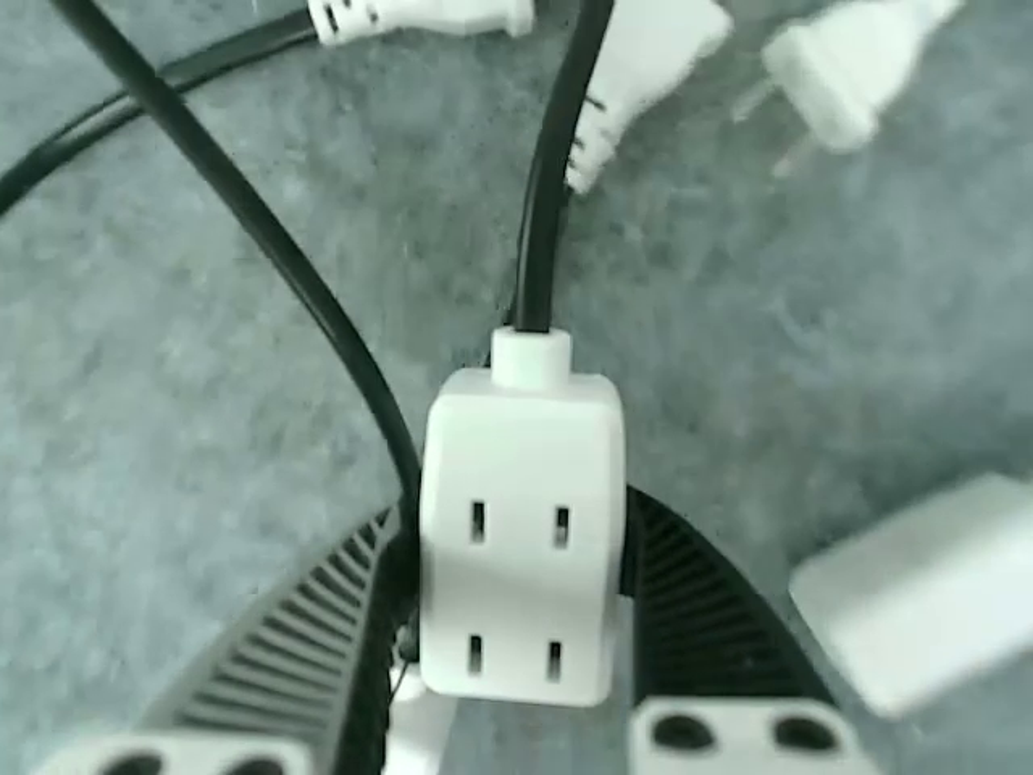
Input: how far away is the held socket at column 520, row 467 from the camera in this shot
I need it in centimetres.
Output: about 10.8 cm
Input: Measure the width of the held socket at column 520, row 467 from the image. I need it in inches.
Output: about 1.2 in
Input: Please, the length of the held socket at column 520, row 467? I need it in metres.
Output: about 0.056 m
